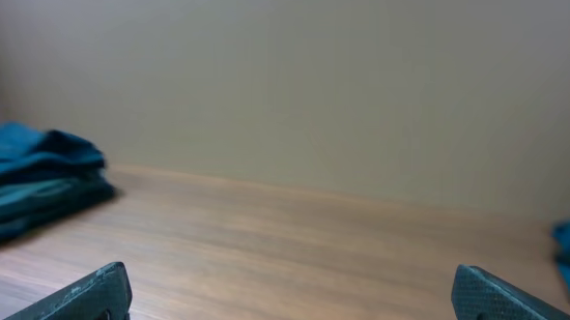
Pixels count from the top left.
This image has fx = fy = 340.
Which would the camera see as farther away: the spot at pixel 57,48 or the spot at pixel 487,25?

The spot at pixel 57,48.

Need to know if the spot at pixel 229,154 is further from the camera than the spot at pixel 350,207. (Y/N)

Y.

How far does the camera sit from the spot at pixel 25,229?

20.8 in.

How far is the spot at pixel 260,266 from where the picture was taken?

17.6 in.

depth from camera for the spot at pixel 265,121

25.8 in.

